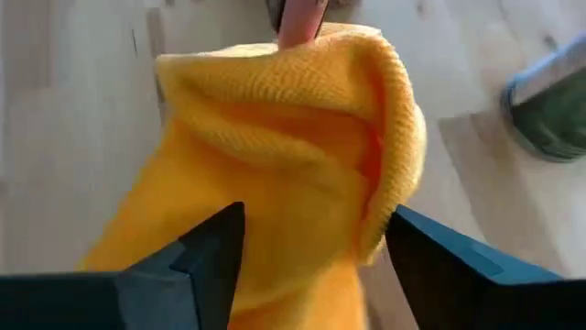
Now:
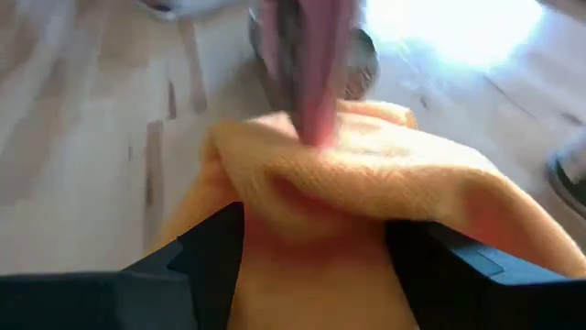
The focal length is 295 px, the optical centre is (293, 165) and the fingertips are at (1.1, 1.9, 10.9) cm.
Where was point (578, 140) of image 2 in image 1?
[541, 65]
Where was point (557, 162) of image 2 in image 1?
[514, 88]
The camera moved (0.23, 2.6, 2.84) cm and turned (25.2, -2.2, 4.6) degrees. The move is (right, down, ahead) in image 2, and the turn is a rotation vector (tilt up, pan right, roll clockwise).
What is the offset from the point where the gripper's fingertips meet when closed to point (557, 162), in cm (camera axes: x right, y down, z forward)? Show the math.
Match in image 1: (514, 88)
Lens distortion: small
Corrected for the turn = (514, 88) rotated by (-25.2, 2.2, -4.6) degrees = (524, 202)
Disparity in y = 202 - 162 = 40 px
Pixels from centre = 202 - 165 = 37 px
Depth = (focal length · move down - pixels from centre · move ahead) / disparity = (295 · 2.6 - 37 · 2.84) / 40 = (767 - 105.08) / 40 = 661.92 / 40 = 16.5 cm
Right of the camera = (x - centre x) · depth / focal length = (557 - 293) · 16.5 / 295 = 14.8 cm
Down from the camera = (y - centre y) · depth / focal length = (162 - 165) · 16.5 / 295 = -0.2 cm
From the fingertips = (right, down, depth) - fingertips = (14.8, -0.2, 16.5) - (1.1, 1.9, 10.9) = (13.7, -2.1, 5.6) cm
Would closing now pinch that exact spot? no
